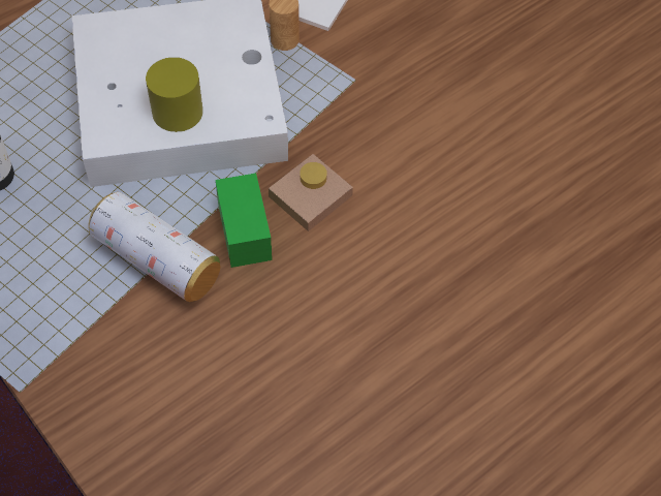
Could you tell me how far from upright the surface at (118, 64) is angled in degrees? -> 90°
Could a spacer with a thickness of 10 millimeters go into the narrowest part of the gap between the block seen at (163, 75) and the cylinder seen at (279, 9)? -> no
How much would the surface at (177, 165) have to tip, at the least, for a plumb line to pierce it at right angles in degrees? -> 90°
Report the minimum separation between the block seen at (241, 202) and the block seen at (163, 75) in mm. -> 42 millimeters
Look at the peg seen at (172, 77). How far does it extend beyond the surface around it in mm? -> 56 millimeters
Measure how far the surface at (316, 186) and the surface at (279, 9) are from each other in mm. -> 220 millimeters
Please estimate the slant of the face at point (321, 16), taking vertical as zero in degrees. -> 90°
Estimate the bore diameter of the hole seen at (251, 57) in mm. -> 22 millimeters
